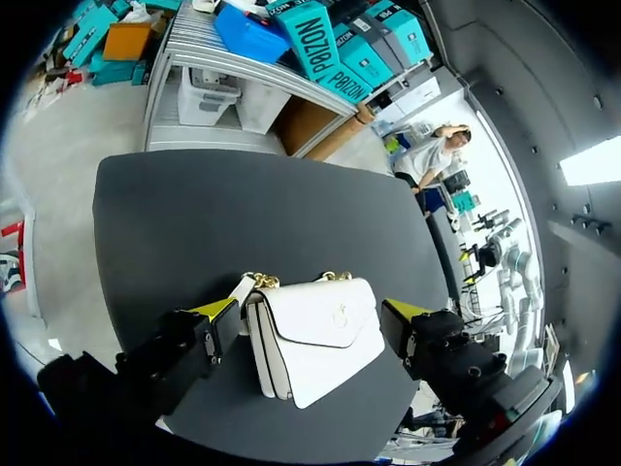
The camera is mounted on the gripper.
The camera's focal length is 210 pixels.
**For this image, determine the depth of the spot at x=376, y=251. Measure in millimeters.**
481 mm, roughly.

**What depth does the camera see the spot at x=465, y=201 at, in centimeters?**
I'd estimate 384.2 cm.

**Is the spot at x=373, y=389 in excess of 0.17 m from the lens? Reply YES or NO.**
YES

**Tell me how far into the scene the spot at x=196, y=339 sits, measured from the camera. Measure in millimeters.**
Looks like 61 mm.

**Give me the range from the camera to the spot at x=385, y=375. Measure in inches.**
Roughly 13.5 in from the viewpoint.

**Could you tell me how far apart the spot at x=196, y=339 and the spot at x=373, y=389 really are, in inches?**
That's roughly 15.9 in.

